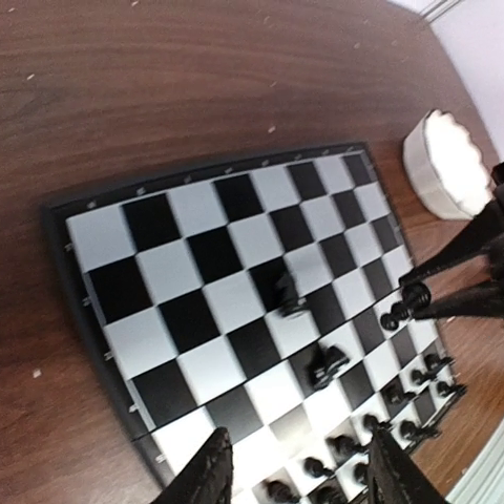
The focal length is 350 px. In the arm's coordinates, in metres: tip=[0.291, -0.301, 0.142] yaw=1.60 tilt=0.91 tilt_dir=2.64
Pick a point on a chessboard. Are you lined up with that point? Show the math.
Chessboard: pixel (173, 256)
Where the gripper would land, going straight down: (191, 407)
Offset right in the picture ≈ -0.018 m
Offset up in the picture ≈ 0.087 m
Picture right, in the arm's axes = (cos(yaw), sin(yaw)) = (cos(1.60), sin(1.60)) = (-0.029, 1.000)
Picture up, in the arm's axes = (-sin(yaw), cos(yaw)) = (-1.000, -0.029)
Move = offset right · picture right + offset up · picture up = -0.018 · (-0.029, 1.000) + 0.087 · (-1.000, -0.029) = (-0.086, -0.021) m
Target = tip + move = (0.291, -0.301) + (-0.086, -0.021) = (0.205, -0.322) m
Distance to move = √((-0.086)² + (-0.021)²) = 0.089 m
Lined up (within 0.02 m)? 0.089 ≥ 0.02, so no
